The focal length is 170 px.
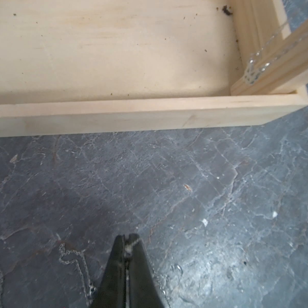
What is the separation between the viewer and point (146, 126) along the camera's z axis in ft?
0.410

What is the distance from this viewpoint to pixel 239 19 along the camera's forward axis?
0.161m

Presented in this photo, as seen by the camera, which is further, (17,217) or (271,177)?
(271,177)

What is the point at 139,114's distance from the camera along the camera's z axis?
102 millimetres

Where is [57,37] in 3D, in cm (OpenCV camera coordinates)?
(-8.1, -9.2, 13.0)

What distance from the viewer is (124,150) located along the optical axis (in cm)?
12.9

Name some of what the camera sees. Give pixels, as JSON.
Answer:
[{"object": "thin silver necklace", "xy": [128, 249]}]

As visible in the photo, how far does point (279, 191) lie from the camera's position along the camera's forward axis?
0.150 meters

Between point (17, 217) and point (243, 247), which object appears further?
point (243, 247)

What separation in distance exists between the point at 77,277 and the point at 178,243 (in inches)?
2.83

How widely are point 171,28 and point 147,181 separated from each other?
12.6 centimetres

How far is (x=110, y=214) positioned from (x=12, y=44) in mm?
150

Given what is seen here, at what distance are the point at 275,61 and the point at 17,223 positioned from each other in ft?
0.619

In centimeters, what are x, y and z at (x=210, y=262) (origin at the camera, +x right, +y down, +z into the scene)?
(3.7, 7.0, 12.9)

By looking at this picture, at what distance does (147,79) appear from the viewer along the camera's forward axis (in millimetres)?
141

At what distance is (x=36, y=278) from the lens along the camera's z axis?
102mm

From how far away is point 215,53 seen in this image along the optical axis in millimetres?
158

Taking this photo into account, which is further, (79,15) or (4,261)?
(79,15)
